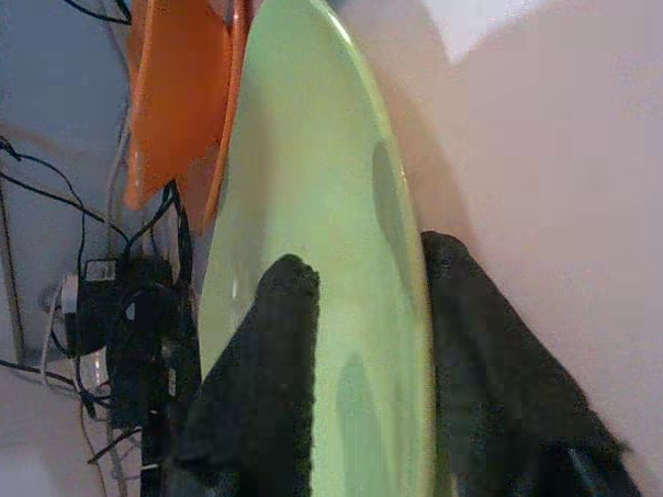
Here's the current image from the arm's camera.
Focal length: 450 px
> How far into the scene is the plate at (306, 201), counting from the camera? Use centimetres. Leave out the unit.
17.0
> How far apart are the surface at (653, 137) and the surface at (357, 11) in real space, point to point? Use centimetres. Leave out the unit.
10.0
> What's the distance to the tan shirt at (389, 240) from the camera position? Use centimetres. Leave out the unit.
tan shirt not visible
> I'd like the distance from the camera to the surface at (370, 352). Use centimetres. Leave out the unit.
13.4
